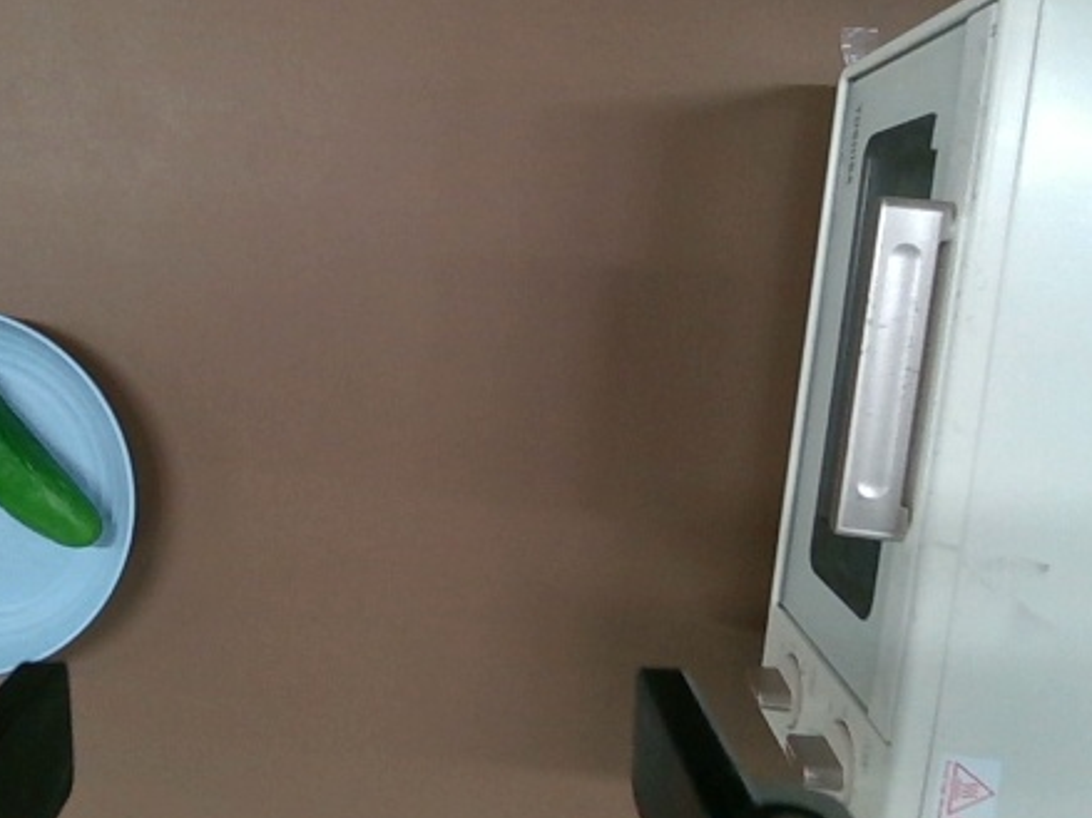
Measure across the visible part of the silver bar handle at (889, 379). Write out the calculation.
Real size ≈ 13.3 cm
Endpoints: (868, 538), (915, 200)
Apparent size = √((915 − 868)² + (538 − 200)²) = 341 px
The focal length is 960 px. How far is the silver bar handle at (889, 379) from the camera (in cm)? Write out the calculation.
Depth = focal length × real size / apparent size = 960 × 13.3 / 341 = 37.4 cm
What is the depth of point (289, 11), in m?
0.559
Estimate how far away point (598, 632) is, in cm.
57.8
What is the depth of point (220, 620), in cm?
59.1
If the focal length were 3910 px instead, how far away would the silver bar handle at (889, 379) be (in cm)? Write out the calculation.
Depth = focal length × real size / apparent size = 3910 × 13.3 / 341 = 152.5 cm
